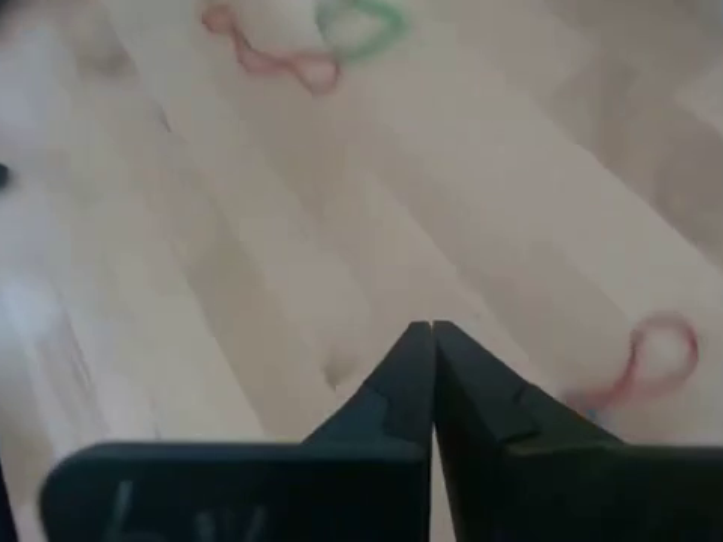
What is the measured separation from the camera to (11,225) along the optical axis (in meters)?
0.415

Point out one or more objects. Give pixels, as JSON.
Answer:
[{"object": "red band", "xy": [651, 359]}]

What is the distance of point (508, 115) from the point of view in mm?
274

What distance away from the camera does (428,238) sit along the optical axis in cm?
27.1

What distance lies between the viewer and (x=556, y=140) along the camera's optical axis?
0.852 ft

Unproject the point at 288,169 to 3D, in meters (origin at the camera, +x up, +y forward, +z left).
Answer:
(0.067, 0.322, 0.047)

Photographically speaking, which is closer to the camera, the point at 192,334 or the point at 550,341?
the point at 550,341

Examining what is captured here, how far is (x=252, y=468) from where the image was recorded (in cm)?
3.4

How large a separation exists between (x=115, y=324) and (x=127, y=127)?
16.2 cm

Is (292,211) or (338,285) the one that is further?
(292,211)

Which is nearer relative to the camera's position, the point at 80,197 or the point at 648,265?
the point at 648,265

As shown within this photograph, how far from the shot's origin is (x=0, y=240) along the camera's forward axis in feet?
1.360

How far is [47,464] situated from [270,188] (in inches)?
9.19

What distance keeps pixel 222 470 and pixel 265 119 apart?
1.098 ft

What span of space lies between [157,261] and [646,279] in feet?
0.982

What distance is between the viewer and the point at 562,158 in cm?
25.5

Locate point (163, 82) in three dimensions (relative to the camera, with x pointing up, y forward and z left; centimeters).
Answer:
(15.1, 39.5, 15.8)

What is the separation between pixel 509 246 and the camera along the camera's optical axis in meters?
0.253
